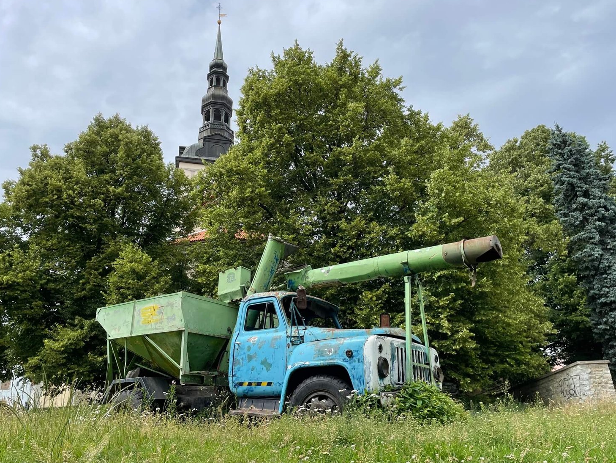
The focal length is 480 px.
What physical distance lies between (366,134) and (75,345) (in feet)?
39.4

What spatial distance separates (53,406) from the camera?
5.40 metres

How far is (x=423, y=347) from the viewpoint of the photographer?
8.51 metres

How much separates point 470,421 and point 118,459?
4281 mm

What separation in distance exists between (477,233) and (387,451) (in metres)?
10.5

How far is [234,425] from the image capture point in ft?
19.2

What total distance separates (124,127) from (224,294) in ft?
46.4

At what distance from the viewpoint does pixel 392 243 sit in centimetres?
1457

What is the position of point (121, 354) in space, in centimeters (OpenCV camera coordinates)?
(-425, 280, 1093)

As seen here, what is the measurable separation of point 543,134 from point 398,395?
2486 cm

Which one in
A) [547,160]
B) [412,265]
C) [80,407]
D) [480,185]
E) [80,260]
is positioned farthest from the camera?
[547,160]

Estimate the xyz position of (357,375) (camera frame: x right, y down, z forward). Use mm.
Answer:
(707, 2062, 6945)

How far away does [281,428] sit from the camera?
5.33 metres

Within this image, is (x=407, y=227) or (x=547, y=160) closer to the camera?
(x=407, y=227)

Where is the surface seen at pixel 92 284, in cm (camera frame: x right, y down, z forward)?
(-778, 191, 1721)

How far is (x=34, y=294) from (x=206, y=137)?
40568mm

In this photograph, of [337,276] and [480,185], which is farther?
[480,185]

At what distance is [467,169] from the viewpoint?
599 inches

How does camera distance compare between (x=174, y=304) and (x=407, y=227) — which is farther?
(x=407, y=227)

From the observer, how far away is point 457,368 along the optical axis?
14.0 meters

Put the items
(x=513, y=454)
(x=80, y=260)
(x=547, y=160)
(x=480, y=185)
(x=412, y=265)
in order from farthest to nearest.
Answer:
(x=547, y=160), (x=80, y=260), (x=480, y=185), (x=412, y=265), (x=513, y=454)

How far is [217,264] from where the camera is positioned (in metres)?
15.3

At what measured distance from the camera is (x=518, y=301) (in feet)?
47.6
